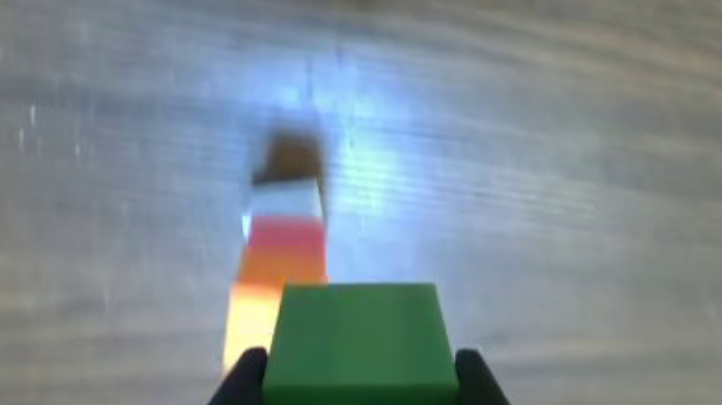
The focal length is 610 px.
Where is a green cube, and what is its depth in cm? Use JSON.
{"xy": [360, 385], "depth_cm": 8.1}
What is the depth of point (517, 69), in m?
0.217
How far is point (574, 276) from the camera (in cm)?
25.3
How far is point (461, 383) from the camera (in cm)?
8.7
